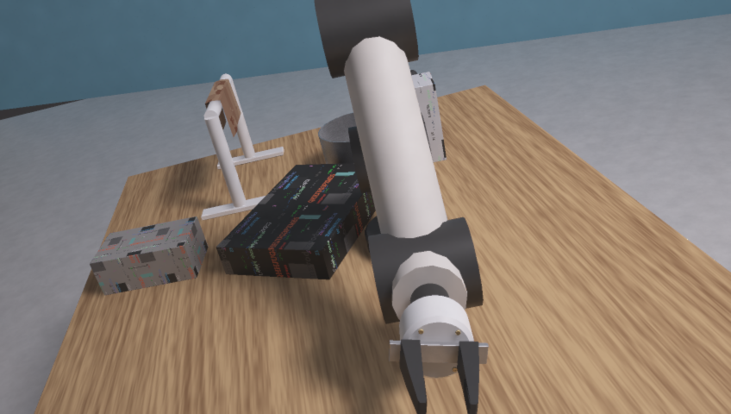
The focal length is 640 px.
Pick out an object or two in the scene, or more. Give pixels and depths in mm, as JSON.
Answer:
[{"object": "box", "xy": [300, 225], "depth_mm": 1064}]

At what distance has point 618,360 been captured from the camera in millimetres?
736

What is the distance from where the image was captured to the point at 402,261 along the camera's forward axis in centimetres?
70.0

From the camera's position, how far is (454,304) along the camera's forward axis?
0.61 metres

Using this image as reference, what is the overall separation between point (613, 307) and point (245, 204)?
74.1 cm

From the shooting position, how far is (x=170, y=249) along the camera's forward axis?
1.06 meters

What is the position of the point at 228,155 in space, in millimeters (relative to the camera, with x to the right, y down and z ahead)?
(-266, -99, 1234)

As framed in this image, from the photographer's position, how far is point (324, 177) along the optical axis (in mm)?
1216

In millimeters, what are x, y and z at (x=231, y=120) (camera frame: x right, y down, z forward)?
(-272, -176, 1294)

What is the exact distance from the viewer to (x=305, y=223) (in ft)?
3.50

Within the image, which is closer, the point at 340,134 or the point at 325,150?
the point at 325,150

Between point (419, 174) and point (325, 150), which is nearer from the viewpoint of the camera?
point (419, 174)

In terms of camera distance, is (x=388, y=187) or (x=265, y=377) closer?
(x=388, y=187)

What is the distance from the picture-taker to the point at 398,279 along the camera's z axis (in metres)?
0.68

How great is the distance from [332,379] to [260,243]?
12.10 inches

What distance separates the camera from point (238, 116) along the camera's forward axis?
1.38m

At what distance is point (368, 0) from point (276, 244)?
42.8 cm

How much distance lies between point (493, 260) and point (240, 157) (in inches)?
30.37
